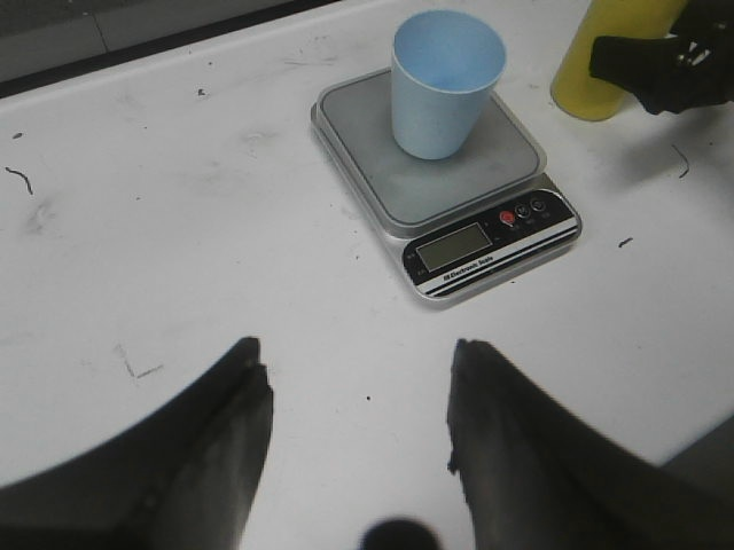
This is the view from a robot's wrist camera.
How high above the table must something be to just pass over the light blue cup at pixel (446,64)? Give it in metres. 0.121 metres
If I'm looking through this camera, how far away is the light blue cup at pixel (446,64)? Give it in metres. 0.411 metres
